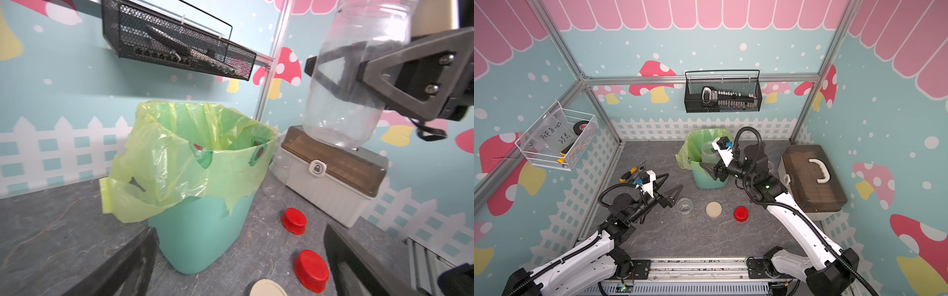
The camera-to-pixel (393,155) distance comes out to 22.6 inches.
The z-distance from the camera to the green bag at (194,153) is 7.5 inches.
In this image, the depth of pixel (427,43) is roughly 4.8 inches.
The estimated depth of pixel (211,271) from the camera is 12.8 inches.
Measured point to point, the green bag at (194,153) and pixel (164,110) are 6.8 inches apart.
